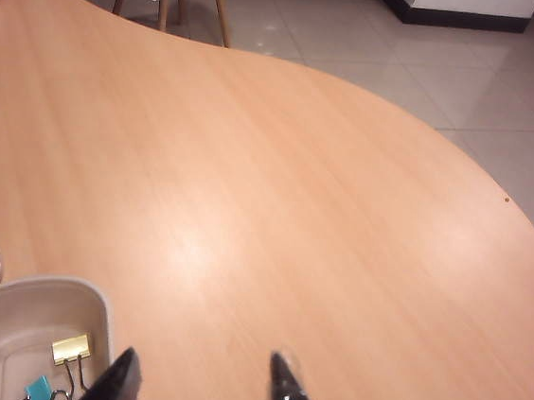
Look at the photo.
Q1. Is the yellow clip at (68, 349) in the direction the gripper goes when it moves left in the camera image?
A1. yes

Q2. Which way should a virtual pan shift the view, right or left, so that the yellow clip at (68, 349) drifts toward the centre?
A2. left

